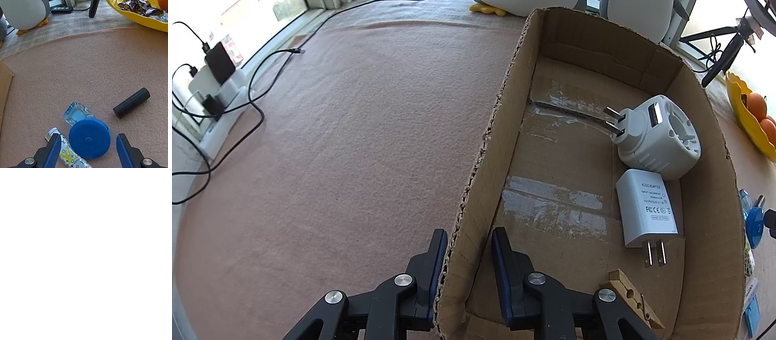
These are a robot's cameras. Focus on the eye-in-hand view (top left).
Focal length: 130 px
[INFO] the black cylinder seen at x=132, y=102 physical width: 17 mm
[INFO] est. distance the round blue tape measure seen at x=90, y=139 to the black cylinder seen at x=132, y=102: 69 mm
